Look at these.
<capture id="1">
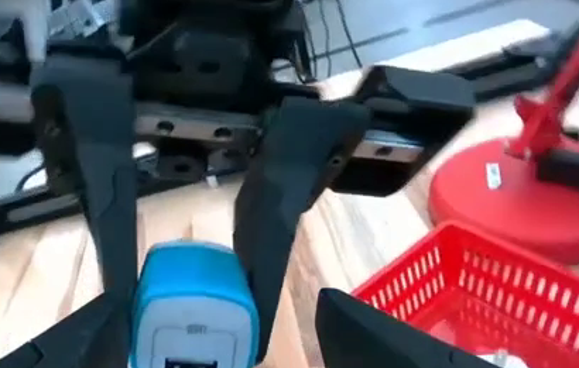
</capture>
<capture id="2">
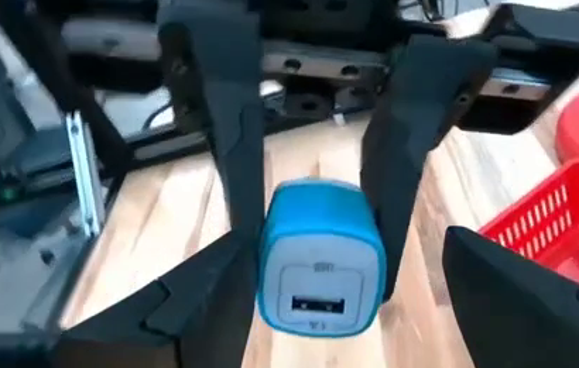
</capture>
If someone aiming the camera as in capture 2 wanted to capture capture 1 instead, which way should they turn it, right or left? Right
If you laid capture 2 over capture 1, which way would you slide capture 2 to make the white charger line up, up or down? Down
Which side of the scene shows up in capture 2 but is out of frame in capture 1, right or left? Left
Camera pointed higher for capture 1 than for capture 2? Yes
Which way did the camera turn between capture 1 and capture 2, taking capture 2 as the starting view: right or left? Right
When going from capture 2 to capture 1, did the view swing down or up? Up
